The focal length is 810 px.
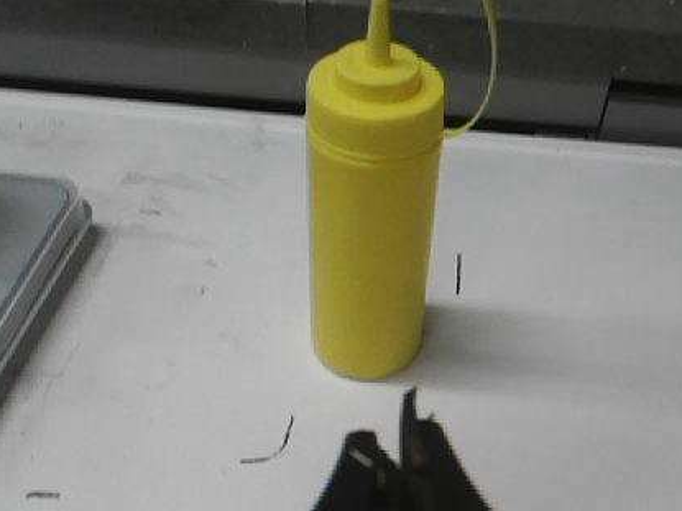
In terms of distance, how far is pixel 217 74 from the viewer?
636 mm

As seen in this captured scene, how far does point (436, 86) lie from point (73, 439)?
24.6 cm

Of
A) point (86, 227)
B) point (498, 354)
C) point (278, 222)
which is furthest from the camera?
point (278, 222)

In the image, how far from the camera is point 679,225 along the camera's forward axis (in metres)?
0.543

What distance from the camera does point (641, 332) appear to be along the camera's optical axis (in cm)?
46.7

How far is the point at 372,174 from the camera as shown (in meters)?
0.351

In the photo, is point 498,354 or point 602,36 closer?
point 498,354

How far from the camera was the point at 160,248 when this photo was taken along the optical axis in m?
0.520

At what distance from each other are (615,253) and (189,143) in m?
0.315

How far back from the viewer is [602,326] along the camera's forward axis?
1.548 ft

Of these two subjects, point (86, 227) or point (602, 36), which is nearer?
point (86, 227)

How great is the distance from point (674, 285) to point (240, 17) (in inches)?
13.75

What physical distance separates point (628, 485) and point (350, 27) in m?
0.364

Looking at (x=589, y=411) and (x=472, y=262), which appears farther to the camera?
(x=472, y=262)

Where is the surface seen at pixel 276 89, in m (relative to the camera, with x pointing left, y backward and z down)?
(0.050, -0.637, -0.129)

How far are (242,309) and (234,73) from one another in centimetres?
23.2

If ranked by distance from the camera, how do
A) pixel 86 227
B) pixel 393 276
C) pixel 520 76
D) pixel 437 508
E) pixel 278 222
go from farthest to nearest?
pixel 520 76
pixel 278 222
pixel 86 227
pixel 393 276
pixel 437 508

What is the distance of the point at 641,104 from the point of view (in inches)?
23.66

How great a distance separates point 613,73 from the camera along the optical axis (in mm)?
574

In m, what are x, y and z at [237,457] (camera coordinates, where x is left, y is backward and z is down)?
(0.051, -0.401, 0.100)

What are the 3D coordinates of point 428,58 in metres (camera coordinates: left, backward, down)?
(-0.064, -0.595, -0.145)

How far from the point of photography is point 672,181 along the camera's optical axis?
582 millimetres

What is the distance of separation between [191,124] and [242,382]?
0.860ft
